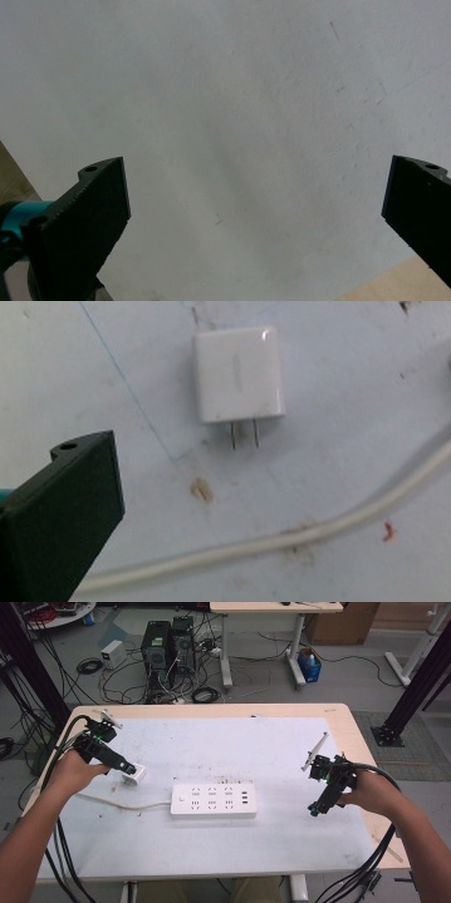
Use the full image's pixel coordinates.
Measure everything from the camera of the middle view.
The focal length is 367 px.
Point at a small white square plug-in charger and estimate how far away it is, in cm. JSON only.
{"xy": [238, 374], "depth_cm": 19.2}
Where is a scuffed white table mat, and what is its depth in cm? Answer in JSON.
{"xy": [23, 339], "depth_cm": 22.0}
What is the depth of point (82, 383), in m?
0.219
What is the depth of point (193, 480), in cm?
21.5
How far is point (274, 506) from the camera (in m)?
0.214
